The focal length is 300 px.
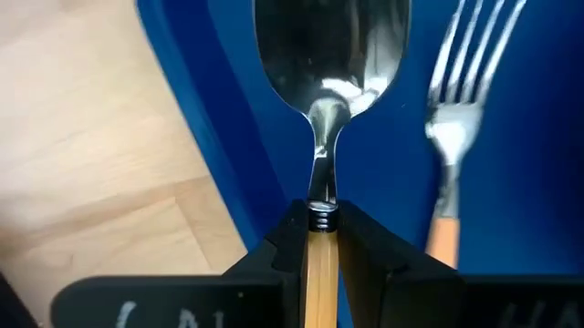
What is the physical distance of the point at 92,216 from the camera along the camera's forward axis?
0.16 m

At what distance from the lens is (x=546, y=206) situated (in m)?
0.14

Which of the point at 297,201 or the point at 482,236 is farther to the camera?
the point at 482,236

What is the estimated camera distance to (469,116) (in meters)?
0.13

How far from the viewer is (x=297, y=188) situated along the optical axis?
146 millimetres

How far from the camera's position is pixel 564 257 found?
0.478 ft

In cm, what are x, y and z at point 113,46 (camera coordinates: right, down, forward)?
(-8.4, -5.6, 13.6)

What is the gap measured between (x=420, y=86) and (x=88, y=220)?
0.18m

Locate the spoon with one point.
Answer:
(330, 55)

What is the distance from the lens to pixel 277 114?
0.448ft

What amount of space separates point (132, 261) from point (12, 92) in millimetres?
105

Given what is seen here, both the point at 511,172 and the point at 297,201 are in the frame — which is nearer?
the point at 297,201

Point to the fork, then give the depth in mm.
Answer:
[453,128], 134 mm

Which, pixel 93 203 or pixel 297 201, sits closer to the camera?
pixel 297 201

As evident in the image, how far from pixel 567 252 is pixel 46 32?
272 millimetres

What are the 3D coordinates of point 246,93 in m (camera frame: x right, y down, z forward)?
(-0.022, -0.034, 0.135)

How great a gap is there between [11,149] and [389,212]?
0.20 metres

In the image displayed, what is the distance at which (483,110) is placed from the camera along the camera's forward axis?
0.13 m

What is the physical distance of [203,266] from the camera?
164 mm
